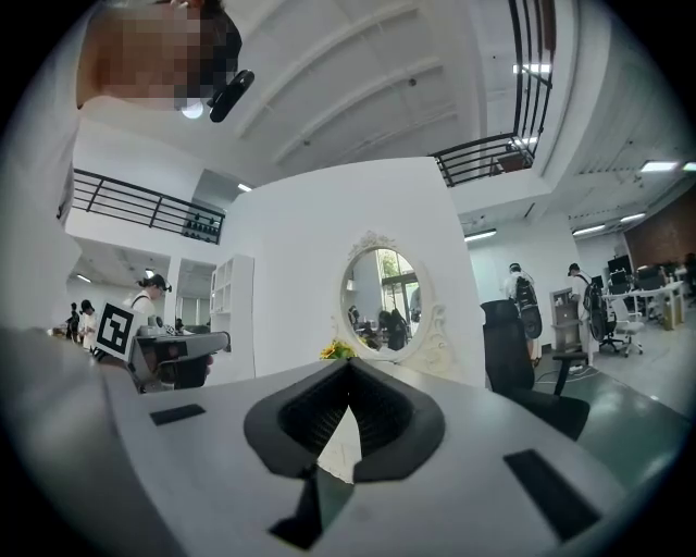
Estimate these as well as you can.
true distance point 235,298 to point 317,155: 4.85 m
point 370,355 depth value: 0.82 m
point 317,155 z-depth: 4.30 m
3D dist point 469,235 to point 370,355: 2.84 m
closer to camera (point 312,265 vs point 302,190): Point 312,265
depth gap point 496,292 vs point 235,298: 0.88 m
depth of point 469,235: 2.47 m
